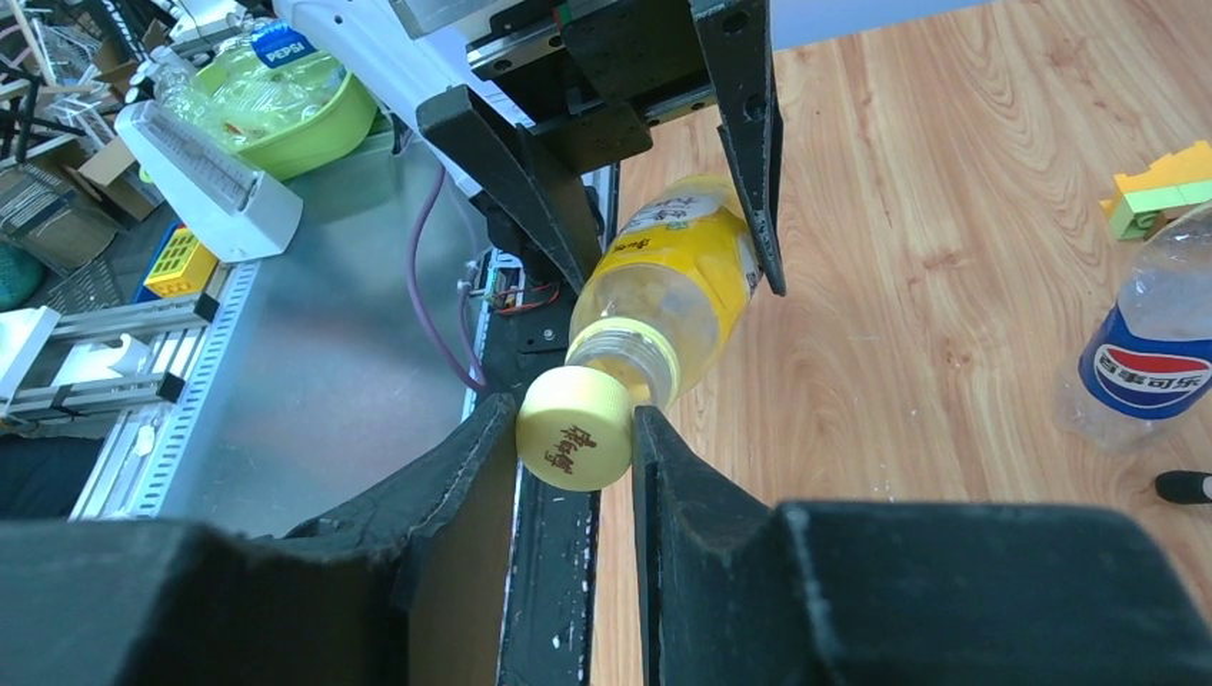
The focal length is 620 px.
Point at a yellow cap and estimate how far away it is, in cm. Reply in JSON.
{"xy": [573, 415], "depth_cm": 13.5}
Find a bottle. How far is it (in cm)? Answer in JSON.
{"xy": [671, 286], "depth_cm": 18.2}
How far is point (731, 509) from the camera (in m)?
0.08
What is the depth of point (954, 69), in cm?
59.9
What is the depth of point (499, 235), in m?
0.52
